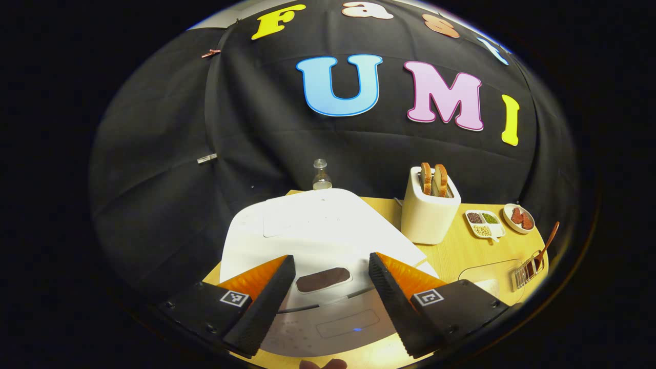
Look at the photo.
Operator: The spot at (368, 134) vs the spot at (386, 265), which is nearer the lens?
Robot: the spot at (386, 265)
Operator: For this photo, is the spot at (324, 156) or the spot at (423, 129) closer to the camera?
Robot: the spot at (423, 129)
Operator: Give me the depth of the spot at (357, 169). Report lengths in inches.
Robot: 25.4 inches
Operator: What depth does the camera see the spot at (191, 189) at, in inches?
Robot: 23.2 inches
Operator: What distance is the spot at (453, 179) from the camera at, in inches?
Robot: 21.3 inches
